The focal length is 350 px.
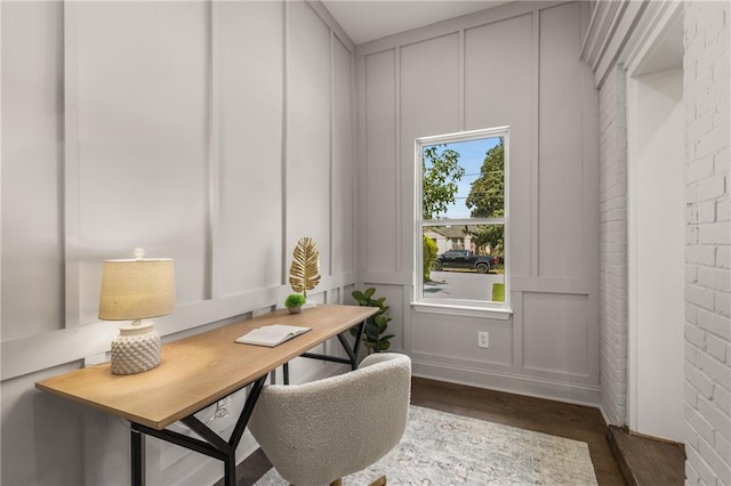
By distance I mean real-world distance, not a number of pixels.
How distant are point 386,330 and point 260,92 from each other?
85.2 inches

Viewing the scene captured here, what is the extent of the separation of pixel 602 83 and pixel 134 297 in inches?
116

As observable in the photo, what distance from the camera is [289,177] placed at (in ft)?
7.71

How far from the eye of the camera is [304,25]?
254 centimetres

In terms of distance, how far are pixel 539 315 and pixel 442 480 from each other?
1.48 m

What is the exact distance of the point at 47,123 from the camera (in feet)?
3.76

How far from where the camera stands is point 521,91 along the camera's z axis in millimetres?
2719

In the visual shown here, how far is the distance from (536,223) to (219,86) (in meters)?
2.34

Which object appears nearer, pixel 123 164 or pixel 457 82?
pixel 123 164

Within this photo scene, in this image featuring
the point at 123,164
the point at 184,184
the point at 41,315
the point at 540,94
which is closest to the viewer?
the point at 41,315

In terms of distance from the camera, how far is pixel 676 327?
6.16ft

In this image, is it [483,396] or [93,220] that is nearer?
[93,220]

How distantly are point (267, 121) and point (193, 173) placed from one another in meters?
0.68

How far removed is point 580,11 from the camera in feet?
8.29

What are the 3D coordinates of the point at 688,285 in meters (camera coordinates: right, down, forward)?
(1.20, 0.16, 1.30)

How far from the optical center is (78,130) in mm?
1229

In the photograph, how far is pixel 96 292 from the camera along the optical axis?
1290mm

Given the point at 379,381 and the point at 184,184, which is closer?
the point at 379,381

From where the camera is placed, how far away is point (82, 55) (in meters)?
1.25

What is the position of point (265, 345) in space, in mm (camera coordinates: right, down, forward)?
(-412, 421, 1440)

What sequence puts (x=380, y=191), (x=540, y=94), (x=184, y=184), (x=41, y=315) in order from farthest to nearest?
(x=380, y=191)
(x=540, y=94)
(x=184, y=184)
(x=41, y=315)

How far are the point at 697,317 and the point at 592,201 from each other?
4.84ft

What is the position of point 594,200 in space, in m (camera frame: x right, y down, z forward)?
(1.65, -0.31, 2.51)
